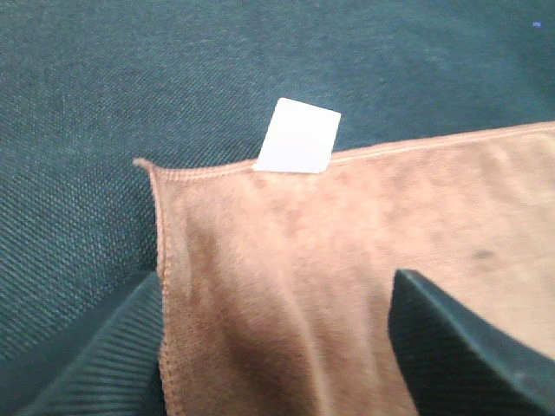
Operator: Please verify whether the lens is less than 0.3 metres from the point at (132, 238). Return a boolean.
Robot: true
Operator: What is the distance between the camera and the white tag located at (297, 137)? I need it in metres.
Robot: 0.202
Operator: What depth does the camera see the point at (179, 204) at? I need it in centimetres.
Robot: 17.7
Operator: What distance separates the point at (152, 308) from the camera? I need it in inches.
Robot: 4.3
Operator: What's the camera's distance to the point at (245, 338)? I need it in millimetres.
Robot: 150
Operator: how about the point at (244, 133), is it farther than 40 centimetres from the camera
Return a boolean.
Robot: false
